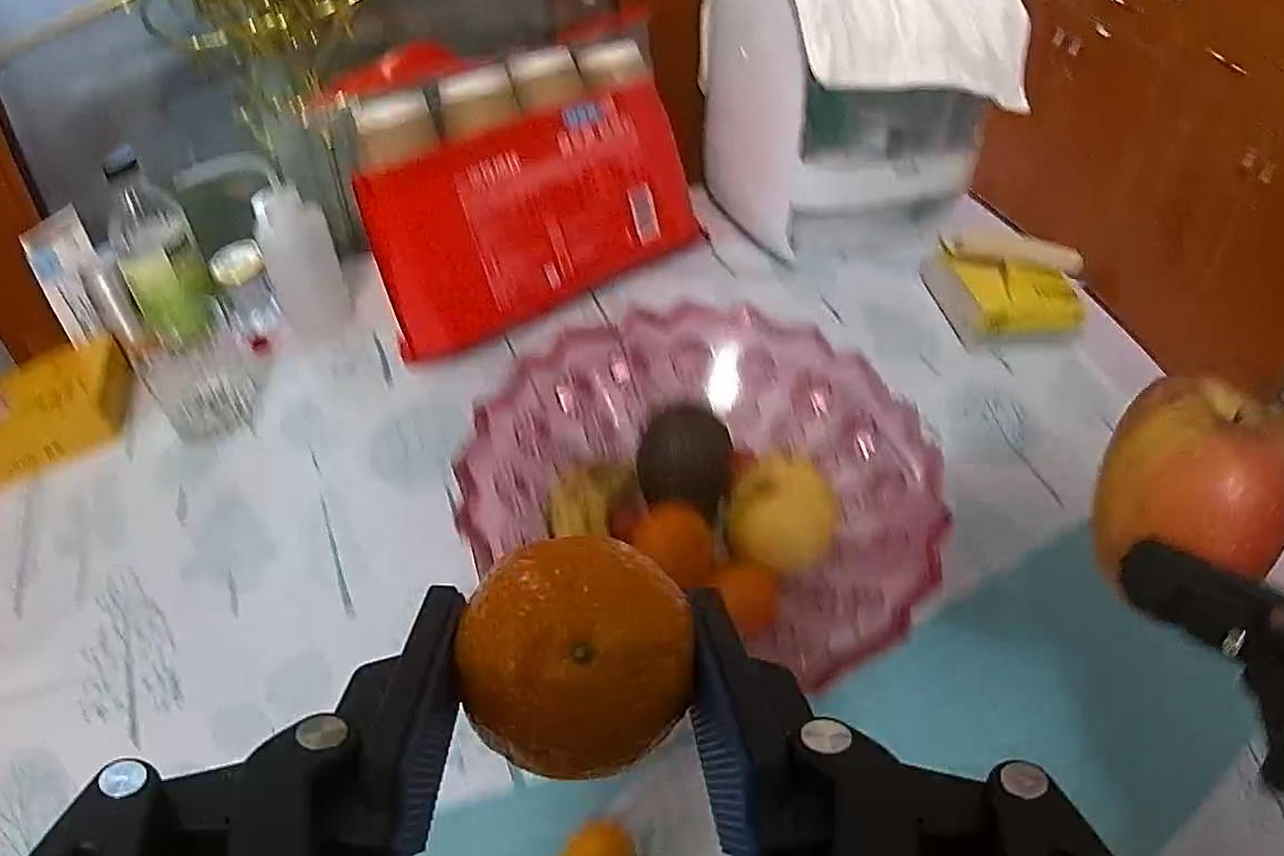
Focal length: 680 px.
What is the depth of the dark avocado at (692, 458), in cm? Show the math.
Actual size ≈ 5.5 cm
Opposite edges: (640, 444), (732, 469)
Size in the image = √((732 - 640)² + (469 - 444)²) = 95 px
Distance = focal length × actual size / size in the image = 680 × 5.5 / 95 = 39.4 cm
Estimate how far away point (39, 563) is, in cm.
41.4
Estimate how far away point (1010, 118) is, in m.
1.700
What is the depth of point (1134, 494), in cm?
12.1
